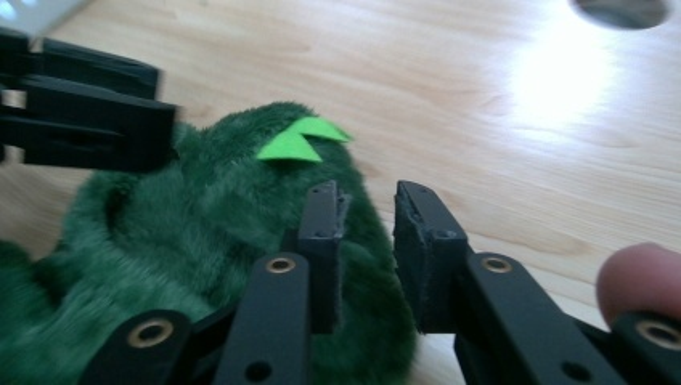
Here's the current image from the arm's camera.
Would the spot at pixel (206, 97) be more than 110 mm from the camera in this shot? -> yes
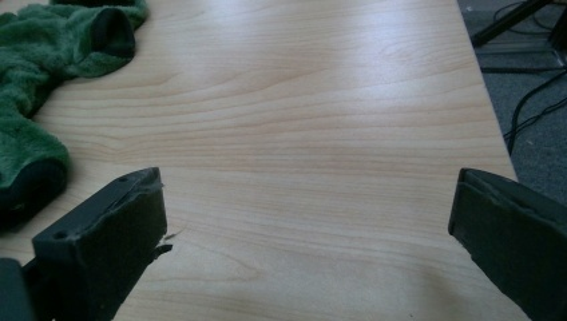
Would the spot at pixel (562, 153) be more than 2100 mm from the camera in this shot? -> no
